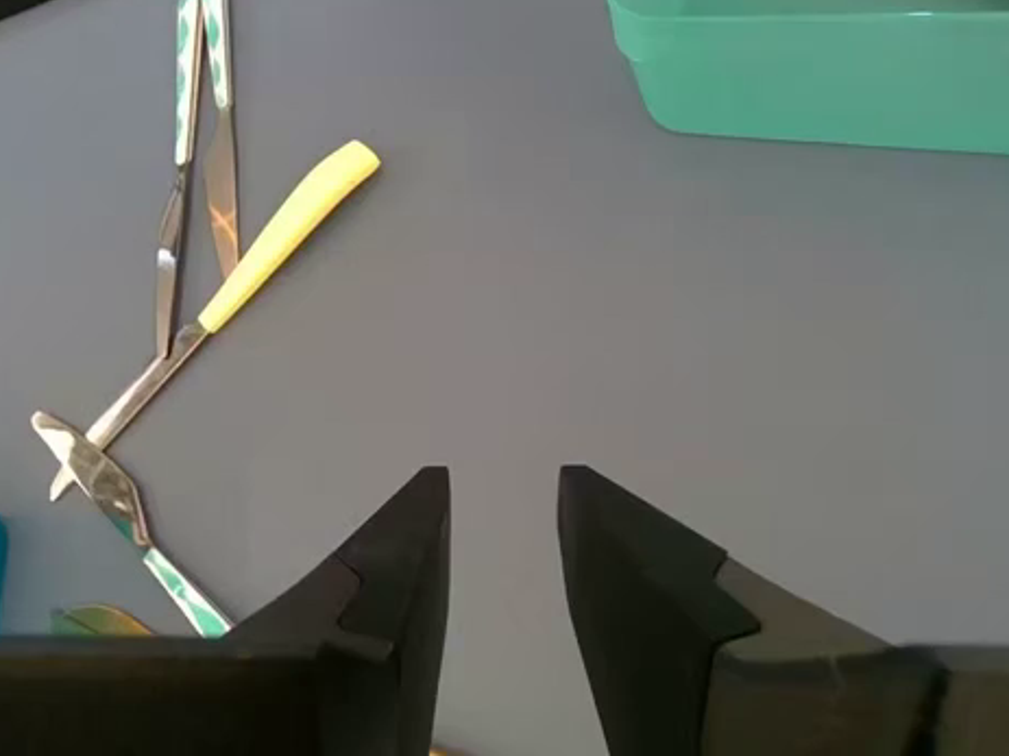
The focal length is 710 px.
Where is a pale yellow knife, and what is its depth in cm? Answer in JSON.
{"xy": [349, 166], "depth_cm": 31.4}
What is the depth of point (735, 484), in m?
0.23
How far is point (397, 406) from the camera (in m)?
0.28
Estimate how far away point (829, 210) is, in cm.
25.0
